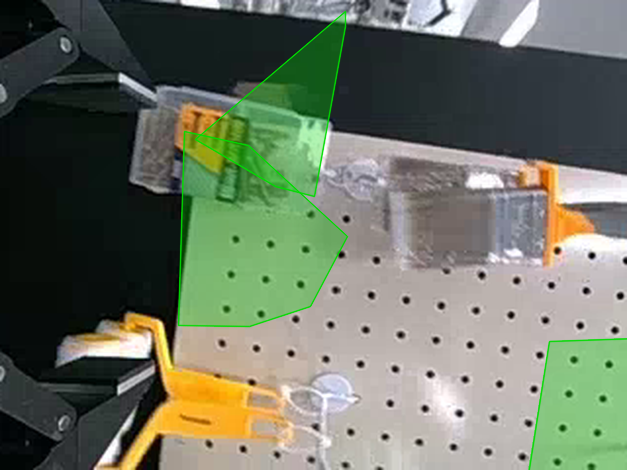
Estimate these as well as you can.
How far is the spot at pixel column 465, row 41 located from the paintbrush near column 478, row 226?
About 7.9 inches.
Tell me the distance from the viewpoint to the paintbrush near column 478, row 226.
Roughly 9.6 inches from the viewpoint.
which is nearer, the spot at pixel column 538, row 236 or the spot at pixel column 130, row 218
That would be the spot at pixel column 538, row 236.
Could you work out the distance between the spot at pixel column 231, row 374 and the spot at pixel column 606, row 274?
The distance is about 12.6 inches.
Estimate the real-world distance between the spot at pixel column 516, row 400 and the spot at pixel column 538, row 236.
That's roughly 6.7 inches.
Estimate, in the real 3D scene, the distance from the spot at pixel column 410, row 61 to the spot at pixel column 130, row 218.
10.9 inches
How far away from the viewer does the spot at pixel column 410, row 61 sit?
It's about 14.1 inches away.
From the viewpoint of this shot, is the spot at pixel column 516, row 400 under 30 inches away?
Yes.
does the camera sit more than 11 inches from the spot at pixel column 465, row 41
Yes.
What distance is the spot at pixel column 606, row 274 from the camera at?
Roughly 12.9 inches.
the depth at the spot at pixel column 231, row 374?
Around 14.1 inches.
